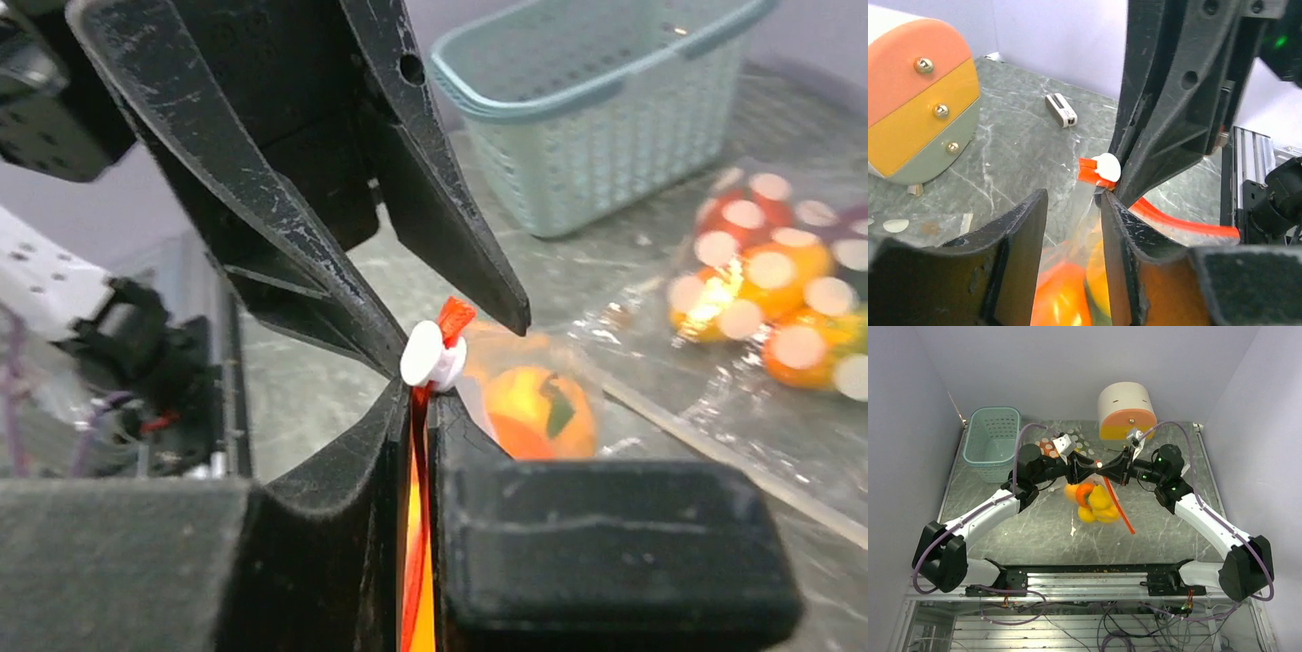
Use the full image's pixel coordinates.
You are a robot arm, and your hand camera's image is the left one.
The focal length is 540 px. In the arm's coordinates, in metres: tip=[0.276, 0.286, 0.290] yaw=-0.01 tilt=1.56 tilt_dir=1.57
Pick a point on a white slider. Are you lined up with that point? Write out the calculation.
White slider: at (433, 353)
Going straight down, the gripper lands at: (432, 382)
Offset right in the picture ≈ 0.007 m
Offset up in the picture ≈ -0.007 m (measured parallel to the ground, though from here the point appears above the landing spot)
Picture right, in the arm's axes = (cos(yaw), sin(yaw)) = (cos(-0.01), sin(-0.01)) = (1.000, -0.010)
Picture up, in the arm's axes = (-sin(yaw), cos(yaw)) = (0.010, 1.000)
Move = offset right × picture right + offset up × picture up = 0.007 × (1.000, -0.010) + (-0.007) × (0.010, 1.000) = (0.007, -0.007) m
New position = tip + move = (0.276, 0.286) + (0.007, -0.007) = (0.283, 0.279) m
Distance to move = √(0.007² + (-0.007)²) = 0.010 m
Lined up (within 0.02 m)? 0.010 < 0.02, so yes
